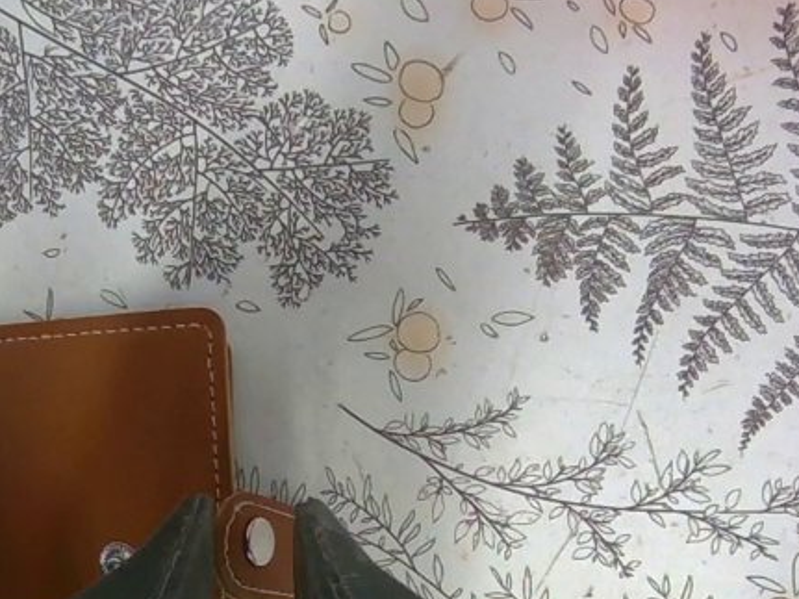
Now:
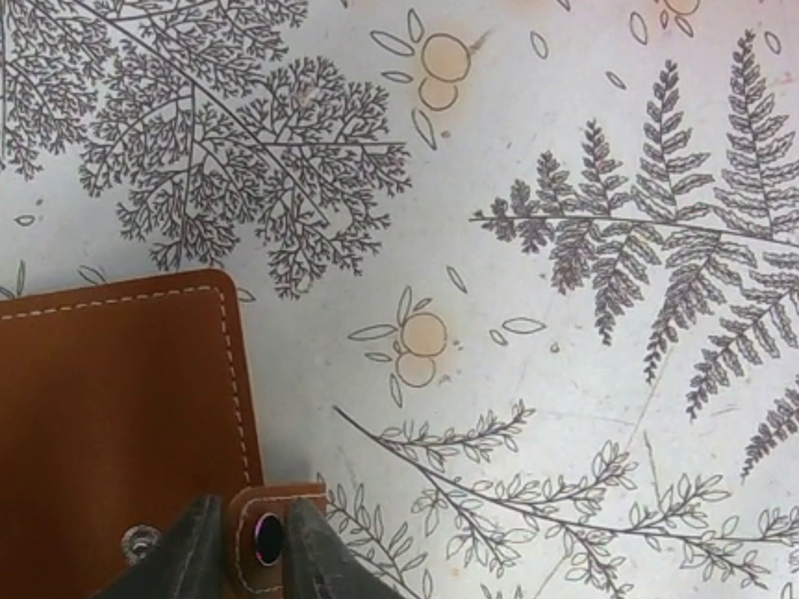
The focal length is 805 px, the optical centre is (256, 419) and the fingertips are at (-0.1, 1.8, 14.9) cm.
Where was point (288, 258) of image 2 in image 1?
[288, 271]
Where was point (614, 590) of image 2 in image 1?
[622, 567]
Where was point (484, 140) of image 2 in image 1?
[462, 151]
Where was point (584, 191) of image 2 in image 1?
[560, 190]
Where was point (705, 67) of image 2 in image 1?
[666, 69]
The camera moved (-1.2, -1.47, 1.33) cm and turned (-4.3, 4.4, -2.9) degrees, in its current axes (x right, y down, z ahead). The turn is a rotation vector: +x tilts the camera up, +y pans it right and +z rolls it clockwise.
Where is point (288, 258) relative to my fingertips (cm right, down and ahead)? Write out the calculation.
Same point in image 1: (288, 271)
Lens distortion: small
Corrected for the turn = (288, 271) rotated by (4.3, -4.4, 2.9) degrees = (235, 208)
Disparity in x = 235 − 288 = -53 px
Pixels from centre = 235 − 256 = -21 px
Depth = (focal length × move right − pixels from centre × move ahead) ÷ disparity = (805 × (-1.2) − (-21) × 1.33) ÷ (-53) = (-966 − (-27.93)) ÷ (-53) = -938.07 ÷ (-53) = 17.7 cm
Right of the camera = (x − centre x) × depth ÷ focal length = (288 − 256) × 17.7 ÷ 805 = 0.7 cm
Down from the camera = (y − centre y) × depth ÷ focal length = (258 − 419) × 17.7 ÷ 805 = -3.5 cm
From the fingertips = (right, down, depth) − fingertips = (0.7, -3.5, 17.7) − (-0.1, 1.8, 14.9) = (0.8, -5.3, 2.8) cm
Between the fingers? no
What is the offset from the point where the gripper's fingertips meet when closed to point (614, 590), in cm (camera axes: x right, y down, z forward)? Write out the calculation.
Same point in image 1: (622, 567)
Lens distortion: small
Corrected for the turn = (622, 567) rotated by (4.3, -4.4, 2.9) degrees = (540, 518)
Disparity in x = 540 − 614 = -74 px
Pixels from centre = 540 − 256 = 284 px
Depth = (focal length × move right − pixels from centre × move ahead) ÷ disparity = (805 × (-1.2) − 284 × 1.33) ÷ (-74) = (-966 − 377.72) ÷ (-74) = -1343.72 ÷ (-74) = 18.2 cm
Right of the camera = (x − centre x) × depth ÷ focal length = (614 − 256) × 18.2 ÷ 805 = 8.1 cm
Down from the camera = (y − centre y) × depth ÷ focal length = (590 − 419) × 18.2 ÷ 805 = 3.9 cm
From the fingertips = (right, down, depth) − fingertips = (8.1, 3.9, 18.2) − (-0.1, 1.8, 14.9) = (8.2, 2.1, 3.3) cm
Between the fingers? no
